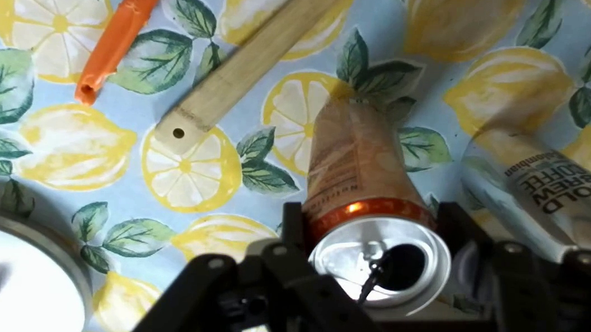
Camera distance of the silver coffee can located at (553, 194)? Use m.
I'd estimate 0.214 metres.
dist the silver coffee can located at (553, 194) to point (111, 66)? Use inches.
About 10.5 inches, straight-line.
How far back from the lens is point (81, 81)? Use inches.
10.4 inches or so.
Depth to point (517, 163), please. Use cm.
Point (517, 163) sits about 24.9 centimetres away.
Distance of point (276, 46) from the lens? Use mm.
It's about 260 millimetres away.
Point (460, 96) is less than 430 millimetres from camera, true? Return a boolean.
true
